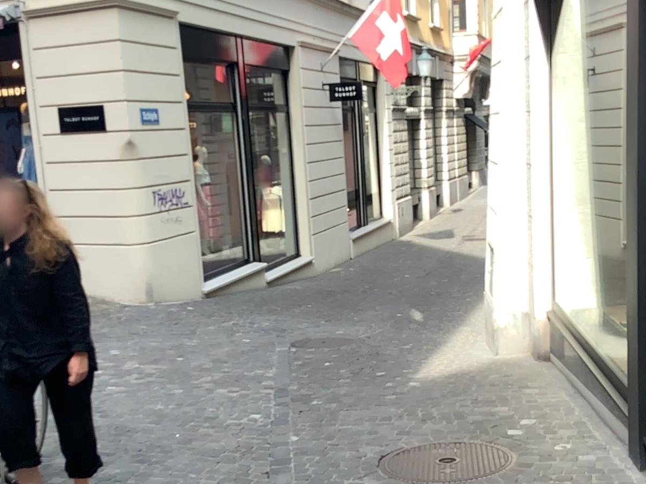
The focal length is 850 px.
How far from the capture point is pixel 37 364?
3.88m

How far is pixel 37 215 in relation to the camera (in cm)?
390

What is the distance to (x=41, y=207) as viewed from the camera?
393cm

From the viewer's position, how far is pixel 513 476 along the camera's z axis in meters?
4.20

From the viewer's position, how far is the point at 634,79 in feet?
12.9

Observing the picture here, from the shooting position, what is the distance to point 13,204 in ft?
12.8

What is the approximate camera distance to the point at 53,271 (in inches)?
153

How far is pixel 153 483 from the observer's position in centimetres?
448
